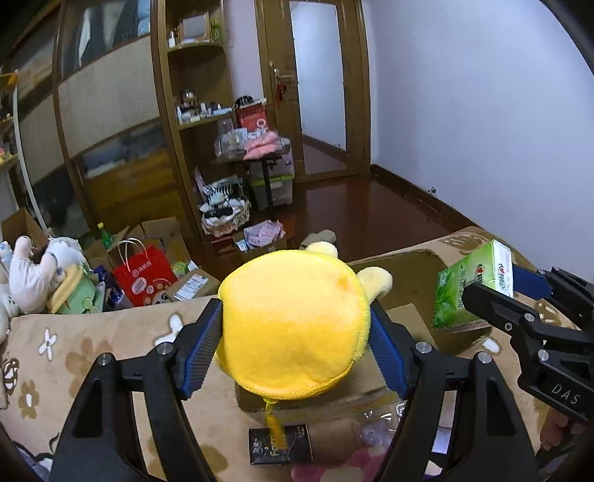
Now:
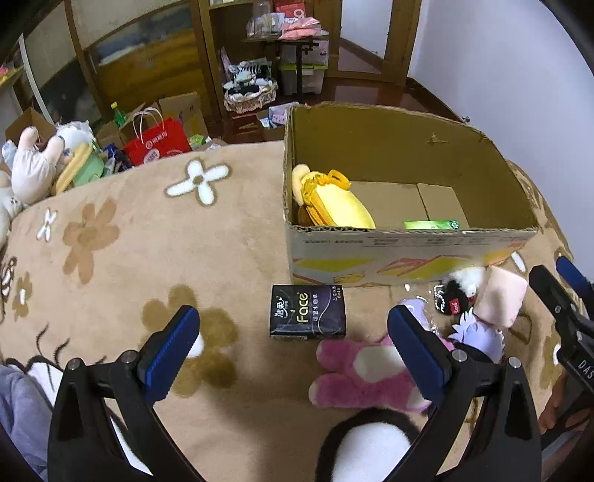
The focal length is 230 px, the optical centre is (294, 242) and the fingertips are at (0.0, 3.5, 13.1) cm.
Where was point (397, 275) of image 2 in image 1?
[351, 412]
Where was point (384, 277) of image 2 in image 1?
[340, 414]
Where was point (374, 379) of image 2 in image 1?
out of view
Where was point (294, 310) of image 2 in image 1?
[267, 447]
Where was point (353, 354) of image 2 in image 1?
[320, 474]
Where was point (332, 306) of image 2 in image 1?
[298, 441]
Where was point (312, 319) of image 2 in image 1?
[282, 453]
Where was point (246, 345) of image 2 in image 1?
[234, 471]
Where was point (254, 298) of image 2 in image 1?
[237, 437]
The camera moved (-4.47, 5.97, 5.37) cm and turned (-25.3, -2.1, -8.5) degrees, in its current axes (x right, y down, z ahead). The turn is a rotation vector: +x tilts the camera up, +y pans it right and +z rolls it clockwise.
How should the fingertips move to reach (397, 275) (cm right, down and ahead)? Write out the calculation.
Same point in image 1: (351, 412)
Lens distortion: large, but it has little effect on this depth
Corrected for the turn = (351, 412) rotated by (25.3, 2.1, 8.5) degrees = (334, 294)
Disparity in x = 334 − 397 = -63 px
Pixels from centre = 334 − 294 = 40 px
Depth = (focal length × move right − pixels from centre × move ahead) ÷ disparity = (230 × (-4.47) − 40 × 5.37) ÷ (-63) = (-1028.1 − 214.8) ÷ (-63) = -1242.9 ÷ (-63) = 19.7 cm
Right of the camera ≈ 9.6 cm
Down from the camera ≈ 3.1 cm
Offset = (right, down, depth) − fingertips = (9.6, 3.1, 19.7) − (0.0, 3.5, 13.1) = (9.6, -0.4, 6.6) cm
Between the fingers? no
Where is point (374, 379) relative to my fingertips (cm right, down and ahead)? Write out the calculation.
Same point in image 1: out of view, so can't triangulate
Depth by eye ≈ 14.0 cm
Right of the camera ≈ 5.9 cm
Down from the camera ≈ 10.1 cm
Offset = (right, down, depth) − fingertips = (5.9, 10.1, 14.0) − (0.0, 3.5, 13.1) = (5.9, 6.6, 0.9) cm
Between the fingers? no
